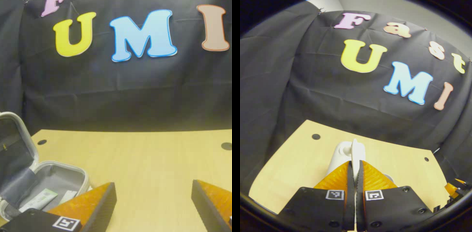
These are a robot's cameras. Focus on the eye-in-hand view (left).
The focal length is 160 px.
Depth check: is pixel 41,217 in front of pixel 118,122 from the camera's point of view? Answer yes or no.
yes
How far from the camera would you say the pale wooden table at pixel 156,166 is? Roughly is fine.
47 cm
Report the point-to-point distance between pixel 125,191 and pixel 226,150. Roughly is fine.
39 cm
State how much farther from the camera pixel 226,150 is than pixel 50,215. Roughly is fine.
39 cm
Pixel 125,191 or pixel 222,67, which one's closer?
pixel 125,191
